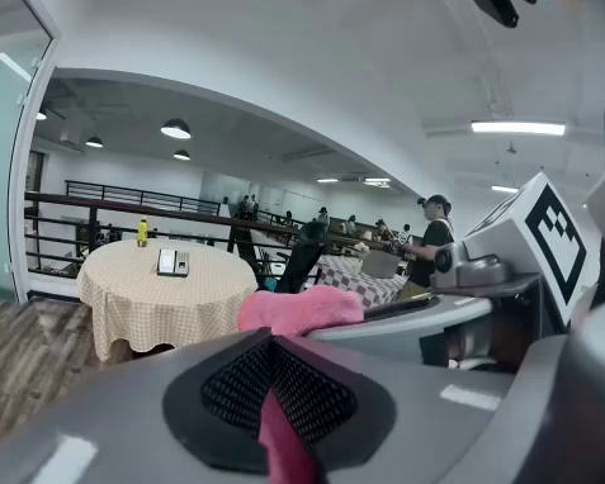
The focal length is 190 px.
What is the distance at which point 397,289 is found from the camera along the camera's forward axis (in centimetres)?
171.6

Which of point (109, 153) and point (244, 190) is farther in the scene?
point (244, 190)

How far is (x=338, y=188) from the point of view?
8319 mm

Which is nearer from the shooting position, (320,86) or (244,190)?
(320,86)

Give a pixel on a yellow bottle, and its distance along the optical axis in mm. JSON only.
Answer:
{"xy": [141, 231], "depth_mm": 1047}

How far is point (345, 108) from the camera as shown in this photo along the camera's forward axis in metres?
2.357

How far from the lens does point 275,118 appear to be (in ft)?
6.339

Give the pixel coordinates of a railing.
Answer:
[121, 203]

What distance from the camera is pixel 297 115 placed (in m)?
1.974

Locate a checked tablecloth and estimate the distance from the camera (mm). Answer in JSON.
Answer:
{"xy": [160, 298], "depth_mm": 648}

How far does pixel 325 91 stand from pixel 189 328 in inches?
112.34

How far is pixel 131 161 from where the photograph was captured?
4928 millimetres

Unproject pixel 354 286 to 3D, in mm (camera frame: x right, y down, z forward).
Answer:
(467, 399, 1687)

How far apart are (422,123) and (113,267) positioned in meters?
5.320

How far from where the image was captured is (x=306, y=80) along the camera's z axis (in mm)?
1946

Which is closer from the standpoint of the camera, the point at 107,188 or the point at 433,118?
the point at 433,118

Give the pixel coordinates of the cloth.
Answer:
(289, 461)

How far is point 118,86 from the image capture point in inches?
95.58

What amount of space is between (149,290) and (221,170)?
7110 millimetres

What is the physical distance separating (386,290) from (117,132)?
8040 mm

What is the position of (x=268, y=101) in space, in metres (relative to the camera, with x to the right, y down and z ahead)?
(-0.322, -1.506, 1.751)
